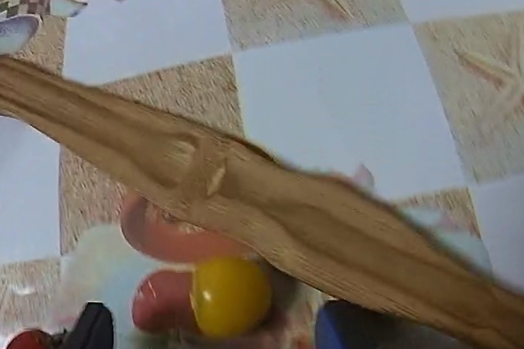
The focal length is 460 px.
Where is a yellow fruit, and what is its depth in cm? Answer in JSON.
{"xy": [230, 289], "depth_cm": 11.6}
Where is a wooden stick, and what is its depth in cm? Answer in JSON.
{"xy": [318, 228], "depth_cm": 12.3}
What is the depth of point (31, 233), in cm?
15.3
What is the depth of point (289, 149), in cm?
14.4
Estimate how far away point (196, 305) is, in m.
0.120
